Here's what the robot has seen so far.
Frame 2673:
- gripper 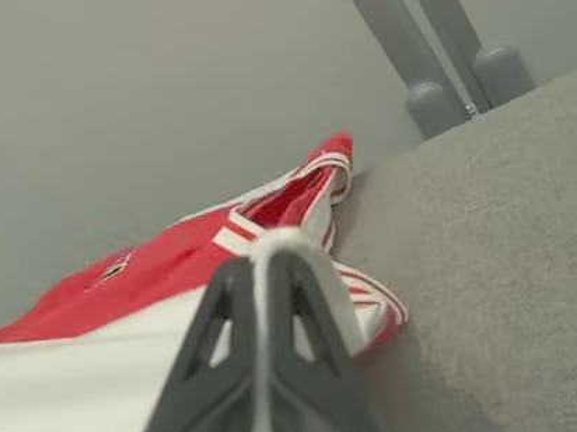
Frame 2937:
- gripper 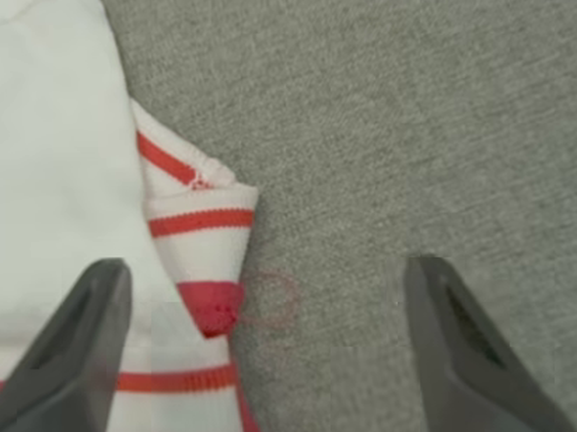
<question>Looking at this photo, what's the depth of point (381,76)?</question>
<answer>about 14.2 centimeters</answer>
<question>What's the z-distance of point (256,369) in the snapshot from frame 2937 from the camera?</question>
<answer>about 12.8 centimeters</answer>
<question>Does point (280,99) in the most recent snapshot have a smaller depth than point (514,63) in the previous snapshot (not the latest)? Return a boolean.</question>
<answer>true</answer>
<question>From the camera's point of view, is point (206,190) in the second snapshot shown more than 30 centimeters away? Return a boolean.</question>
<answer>false</answer>
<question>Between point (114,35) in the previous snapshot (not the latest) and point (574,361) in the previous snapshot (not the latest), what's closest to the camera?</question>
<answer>point (574,361) in the previous snapshot (not the latest)</answer>
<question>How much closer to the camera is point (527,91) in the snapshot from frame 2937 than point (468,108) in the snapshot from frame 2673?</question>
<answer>54.4 centimeters</answer>
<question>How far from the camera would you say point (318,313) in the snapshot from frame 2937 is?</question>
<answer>about 12.8 centimeters</answer>
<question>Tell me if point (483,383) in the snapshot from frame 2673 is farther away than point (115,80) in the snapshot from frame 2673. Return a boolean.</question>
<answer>false</answer>
